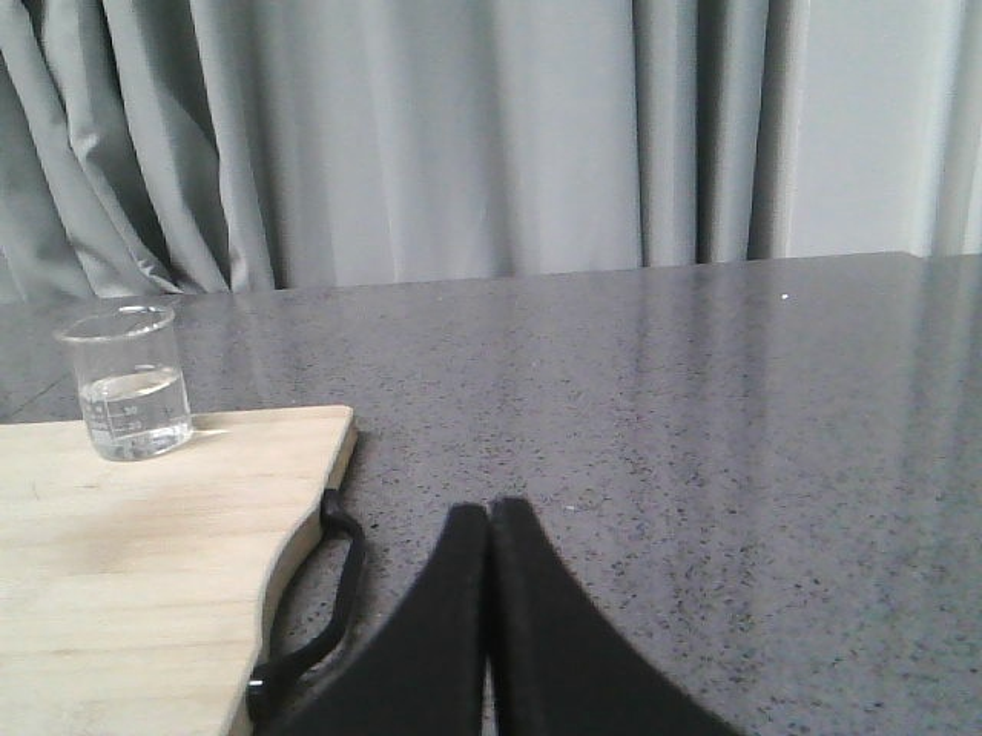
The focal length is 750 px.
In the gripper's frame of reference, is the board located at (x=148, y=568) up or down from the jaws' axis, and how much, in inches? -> 3.7 inches down
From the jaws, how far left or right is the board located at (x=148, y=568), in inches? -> 4.8 inches left
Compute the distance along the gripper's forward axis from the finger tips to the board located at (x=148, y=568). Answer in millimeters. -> Around 126 millimeters
